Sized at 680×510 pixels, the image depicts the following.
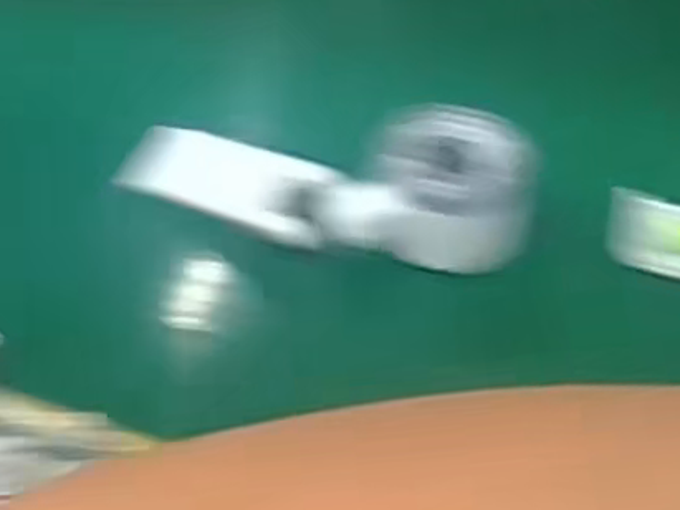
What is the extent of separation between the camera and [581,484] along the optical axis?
0.178m

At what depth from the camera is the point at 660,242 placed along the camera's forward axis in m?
0.472

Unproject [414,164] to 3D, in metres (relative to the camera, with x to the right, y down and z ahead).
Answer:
(0.033, -0.040, 0.456)

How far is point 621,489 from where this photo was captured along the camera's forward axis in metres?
0.179

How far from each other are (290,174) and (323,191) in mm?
21

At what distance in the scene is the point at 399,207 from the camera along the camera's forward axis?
452 millimetres

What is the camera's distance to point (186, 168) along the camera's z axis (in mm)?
483

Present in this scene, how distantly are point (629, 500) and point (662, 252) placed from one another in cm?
30.8

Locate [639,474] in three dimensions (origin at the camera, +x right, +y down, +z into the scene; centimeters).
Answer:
(5.0, 3.6, 18.1)

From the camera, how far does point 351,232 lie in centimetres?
45.2

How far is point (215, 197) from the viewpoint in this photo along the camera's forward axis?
46.9cm

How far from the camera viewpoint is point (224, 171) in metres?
0.479

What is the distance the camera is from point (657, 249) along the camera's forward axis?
18.56 inches

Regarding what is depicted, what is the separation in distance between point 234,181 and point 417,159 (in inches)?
3.40

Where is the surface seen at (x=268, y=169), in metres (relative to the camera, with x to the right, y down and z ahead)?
(-0.034, -0.040, 0.478)

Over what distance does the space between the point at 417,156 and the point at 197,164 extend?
0.350 ft
